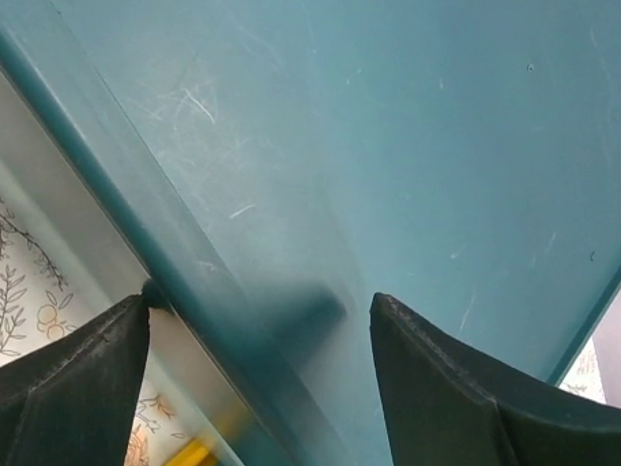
- Who's farther from the camera here, pixel (413, 203) or pixel (418, 414)?
= pixel (413, 203)
- For this image, determine the depth of pixel (440, 215). (in centimeters) Number only.
= 18.8
- What's the camera's distance to pixel (499, 98) in centimeters? Number only.
= 20.7
- Depth reading at pixel (230, 322) in centimeters? Number only.
= 13.3
